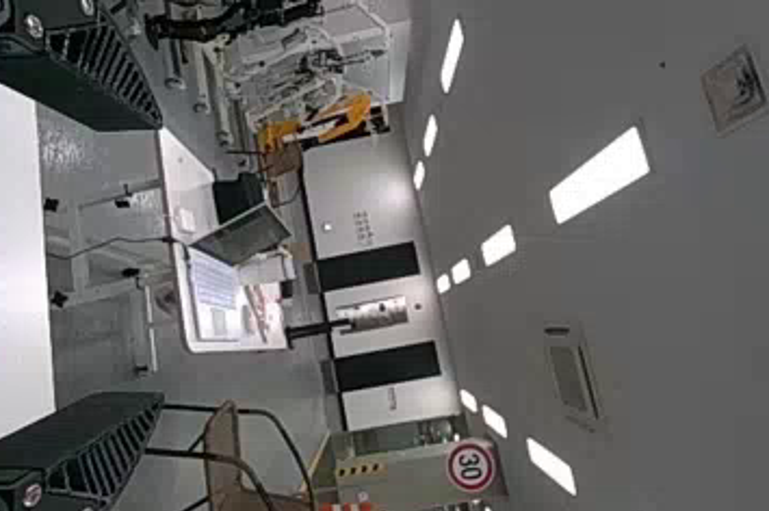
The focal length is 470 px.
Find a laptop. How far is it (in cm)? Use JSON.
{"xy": [252, 232], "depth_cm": 133.8}
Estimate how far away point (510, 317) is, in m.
5.422
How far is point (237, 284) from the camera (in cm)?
158.0
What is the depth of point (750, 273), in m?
1.964
